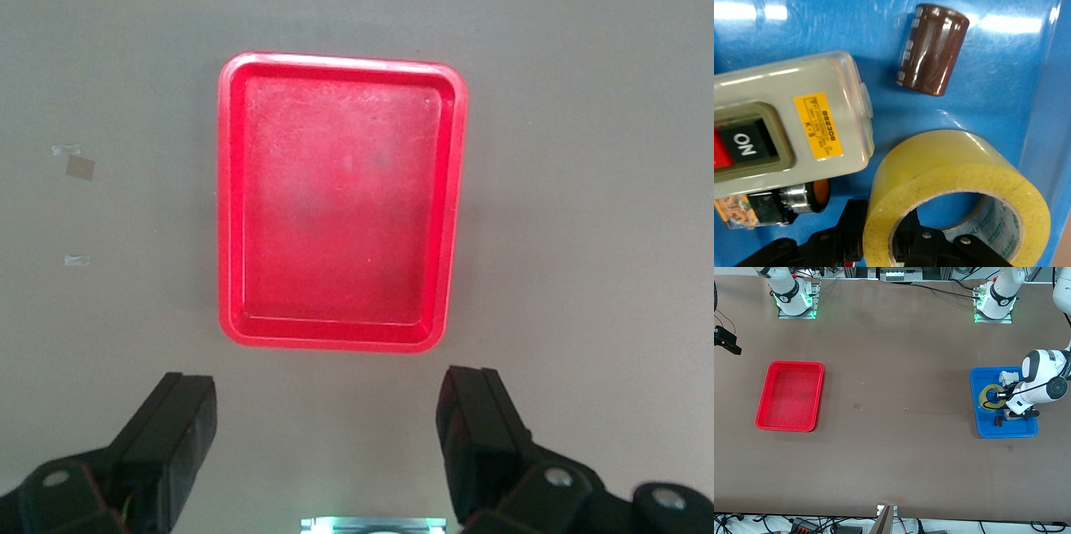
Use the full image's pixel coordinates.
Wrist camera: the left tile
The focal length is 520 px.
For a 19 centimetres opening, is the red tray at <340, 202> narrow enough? no
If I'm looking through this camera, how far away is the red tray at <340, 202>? about 0.595 metres
